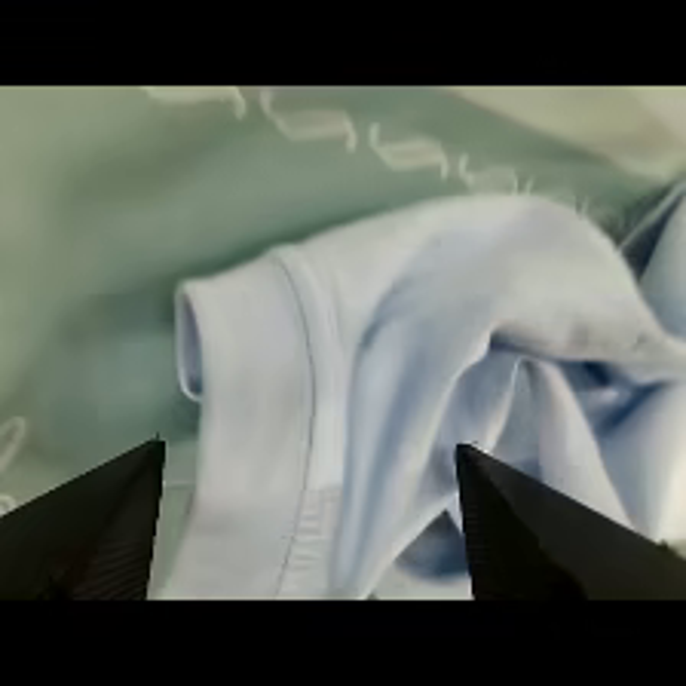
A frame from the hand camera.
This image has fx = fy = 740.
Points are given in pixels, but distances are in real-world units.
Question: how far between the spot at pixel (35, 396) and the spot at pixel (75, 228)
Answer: Around 1.8 inches.

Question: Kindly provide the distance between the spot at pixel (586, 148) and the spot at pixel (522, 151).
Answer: Around 1.2 inches.

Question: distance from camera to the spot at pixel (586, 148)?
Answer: Around 9.6 inches.

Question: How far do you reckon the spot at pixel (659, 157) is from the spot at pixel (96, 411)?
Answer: Around 8.5 inches.

